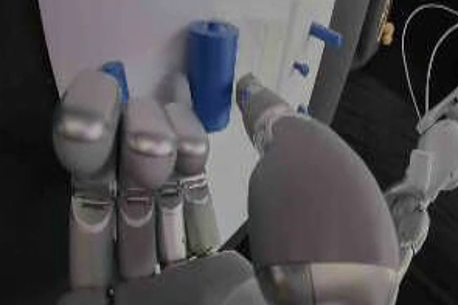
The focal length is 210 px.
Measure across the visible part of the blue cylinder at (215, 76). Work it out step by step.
Real size ≈ 2.9 cm
Endpoints: (188, 75), (233, 77)
Apparent size = sqrt((233 - 188)^2 + (77 - 75)^2) = 45 px
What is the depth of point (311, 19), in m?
0.244
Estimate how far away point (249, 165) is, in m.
0.289
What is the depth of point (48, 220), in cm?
10.8
